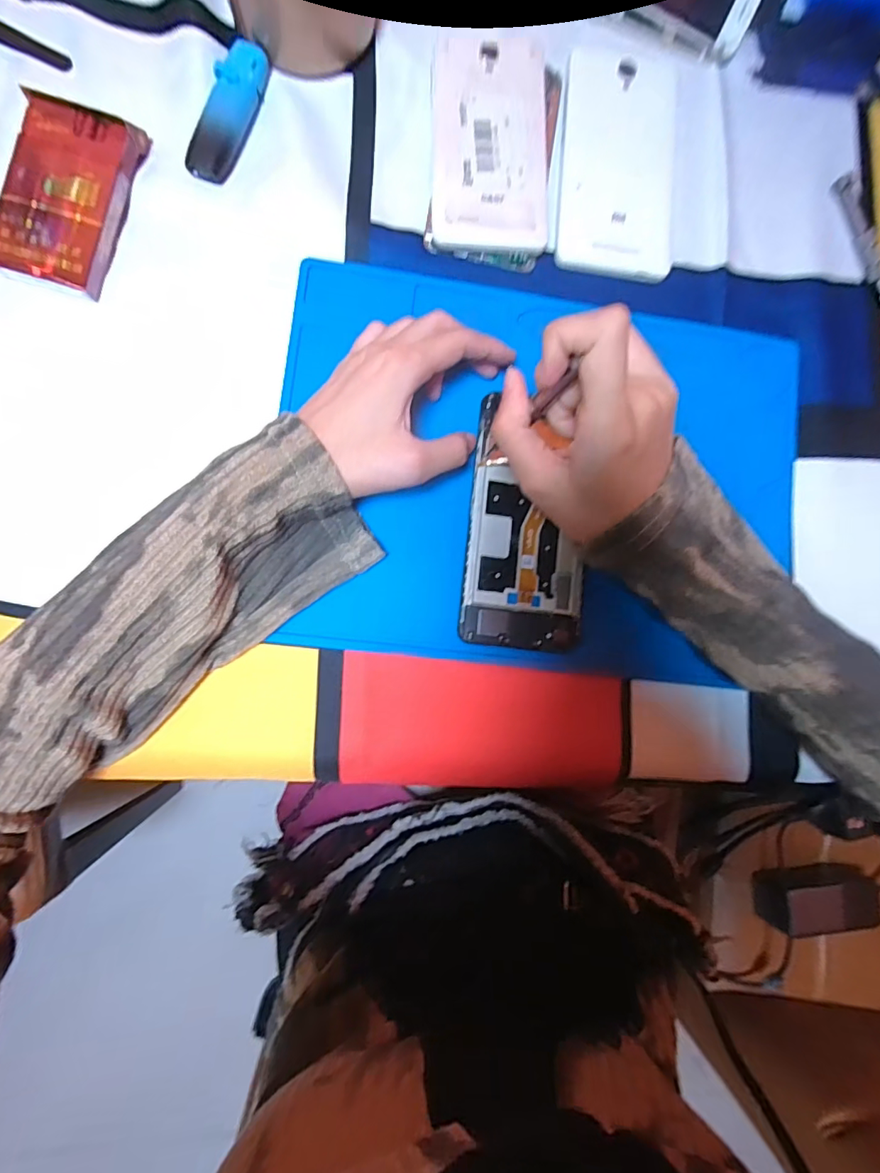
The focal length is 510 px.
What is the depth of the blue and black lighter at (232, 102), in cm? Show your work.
Opposite edges: (253, 40), (205, 182)
Physical span ≈ 8.7 cm
Span in the image = √((253 − 205)² + (182 − 40)²) = 150 px
Depth = focal length × physical span / span in the image = 510 × 8.7 / 150 = 29.6 cm
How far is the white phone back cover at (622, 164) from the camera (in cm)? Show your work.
Opposite edges: (626, 55), (611, 276)
Physical span ≈ 14.2 cm
Span in the image = √((626 − 611)² + (276 − 55)²) = 222 px
Depth = focal length × physical span / span in the image = 510 × 14.2 / 222 = 32.6 cm
